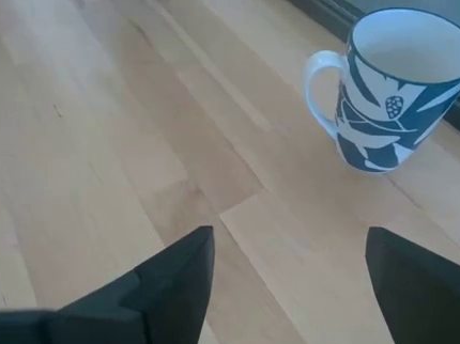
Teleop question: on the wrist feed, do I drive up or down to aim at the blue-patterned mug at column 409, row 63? Up.
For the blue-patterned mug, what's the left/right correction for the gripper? Right: 10.9cm.
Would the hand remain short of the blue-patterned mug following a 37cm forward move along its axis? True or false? False.
